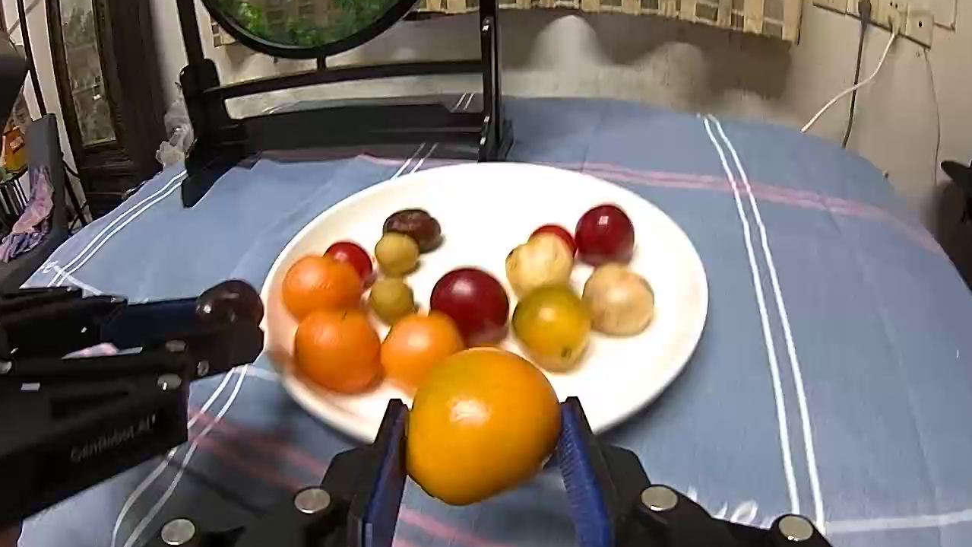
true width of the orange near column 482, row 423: 4 cm
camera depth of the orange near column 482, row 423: 10 cm
